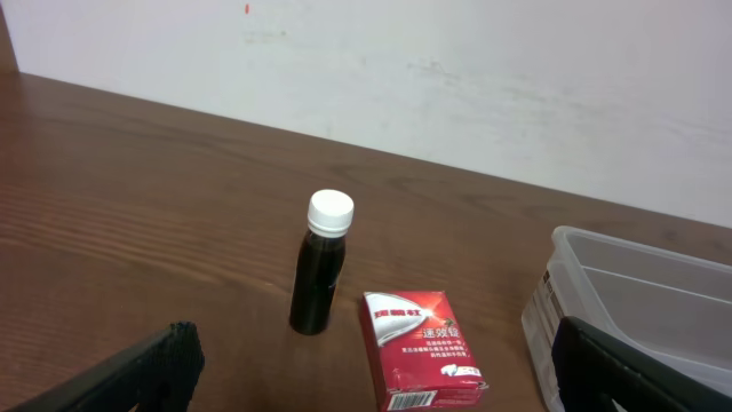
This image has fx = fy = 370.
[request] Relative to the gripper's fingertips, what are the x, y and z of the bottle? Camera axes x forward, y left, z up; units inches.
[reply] (6.1, 1.2, 0.0)
